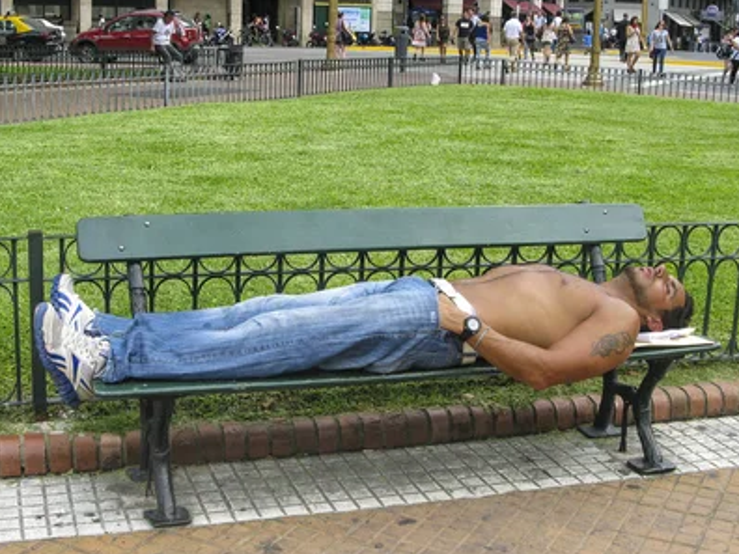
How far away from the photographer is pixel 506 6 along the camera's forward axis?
64.1 meters

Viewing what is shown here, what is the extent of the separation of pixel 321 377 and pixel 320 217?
37.3 inches

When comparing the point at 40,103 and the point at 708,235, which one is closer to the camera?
the point at 708,235

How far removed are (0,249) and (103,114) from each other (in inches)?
349

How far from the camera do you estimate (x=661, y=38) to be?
32.4m

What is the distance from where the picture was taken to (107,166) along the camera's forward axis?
11584 mm

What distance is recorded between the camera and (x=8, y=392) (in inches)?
212

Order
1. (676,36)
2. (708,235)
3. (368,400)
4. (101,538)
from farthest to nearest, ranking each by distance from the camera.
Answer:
(676,36), (708,235), (368,400), (101,538)

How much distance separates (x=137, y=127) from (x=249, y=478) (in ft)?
34.7

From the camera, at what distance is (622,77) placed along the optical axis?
25.7 meters

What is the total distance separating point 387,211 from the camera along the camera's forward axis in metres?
5.25

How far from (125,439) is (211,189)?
5794 mm

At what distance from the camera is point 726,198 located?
1074cm

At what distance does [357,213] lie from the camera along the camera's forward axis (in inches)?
206

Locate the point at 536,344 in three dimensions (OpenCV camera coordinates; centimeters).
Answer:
(67, 27, 460)

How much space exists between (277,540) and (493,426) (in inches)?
57.5

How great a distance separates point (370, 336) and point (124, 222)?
1172 mm

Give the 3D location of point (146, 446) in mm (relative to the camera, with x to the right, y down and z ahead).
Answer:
(-911, 694, 4679)

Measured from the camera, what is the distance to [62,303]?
14.3ft

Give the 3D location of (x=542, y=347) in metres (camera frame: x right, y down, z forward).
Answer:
(0.69, 0.28, 4.60)

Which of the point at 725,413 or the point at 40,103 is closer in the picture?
the point at 725,413

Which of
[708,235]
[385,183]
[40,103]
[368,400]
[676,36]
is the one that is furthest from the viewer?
[676,36]

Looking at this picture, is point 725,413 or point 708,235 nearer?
point 725,413
